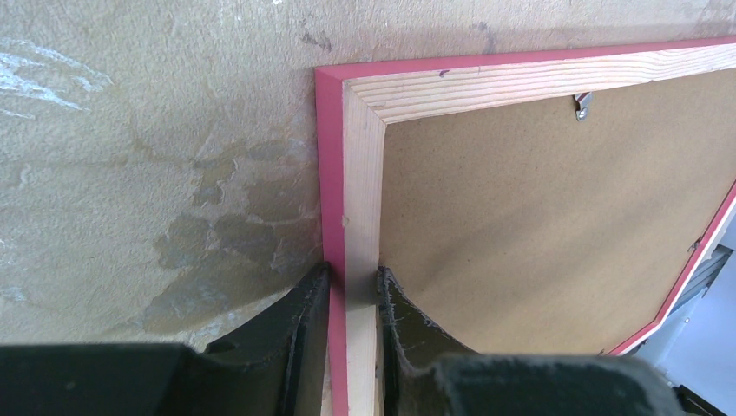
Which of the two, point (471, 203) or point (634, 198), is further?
point (634, 198)

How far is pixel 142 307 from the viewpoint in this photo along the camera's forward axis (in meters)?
0.118

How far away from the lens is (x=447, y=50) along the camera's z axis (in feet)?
0.437

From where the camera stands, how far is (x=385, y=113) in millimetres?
109

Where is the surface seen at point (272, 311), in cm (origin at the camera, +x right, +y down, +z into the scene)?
(-2.5, 2.5, 9.3)

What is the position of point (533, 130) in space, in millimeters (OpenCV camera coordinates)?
(69, -35, 160)

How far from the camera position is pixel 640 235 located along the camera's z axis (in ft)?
0.955

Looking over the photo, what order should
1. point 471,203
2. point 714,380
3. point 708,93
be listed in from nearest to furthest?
point 471,203
point 708,93
point 714,380

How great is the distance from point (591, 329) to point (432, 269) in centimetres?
25.7

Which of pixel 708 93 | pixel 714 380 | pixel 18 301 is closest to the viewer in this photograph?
pixel 18 301

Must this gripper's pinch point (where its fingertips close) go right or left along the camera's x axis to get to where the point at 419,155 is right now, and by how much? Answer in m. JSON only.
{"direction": "right", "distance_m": 0.024}

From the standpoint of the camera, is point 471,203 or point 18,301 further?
point 471,203

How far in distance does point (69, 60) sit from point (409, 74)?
8.2 centimetres

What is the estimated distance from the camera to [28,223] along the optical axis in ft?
0.303

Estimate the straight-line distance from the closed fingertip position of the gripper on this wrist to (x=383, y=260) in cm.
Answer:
1.3

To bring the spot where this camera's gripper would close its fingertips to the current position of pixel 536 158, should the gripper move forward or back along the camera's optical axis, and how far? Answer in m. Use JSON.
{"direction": "forward", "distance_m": 0.023}

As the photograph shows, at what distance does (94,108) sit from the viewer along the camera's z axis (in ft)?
0.291

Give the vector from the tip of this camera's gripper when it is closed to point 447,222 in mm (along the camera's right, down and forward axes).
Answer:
(39, -20, 10)

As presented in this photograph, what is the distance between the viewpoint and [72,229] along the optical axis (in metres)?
0.098

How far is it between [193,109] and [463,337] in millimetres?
183

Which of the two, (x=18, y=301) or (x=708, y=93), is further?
(x=708, y=93)

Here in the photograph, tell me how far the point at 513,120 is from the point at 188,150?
0.392ft

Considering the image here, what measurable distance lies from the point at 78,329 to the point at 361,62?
0.391ft

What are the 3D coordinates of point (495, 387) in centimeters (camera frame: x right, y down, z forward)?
(1.0, 1.5, 3.1)

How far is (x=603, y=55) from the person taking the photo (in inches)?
6.02

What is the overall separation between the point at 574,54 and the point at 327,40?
0.104m

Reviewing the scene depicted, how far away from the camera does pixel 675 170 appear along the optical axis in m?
0.268
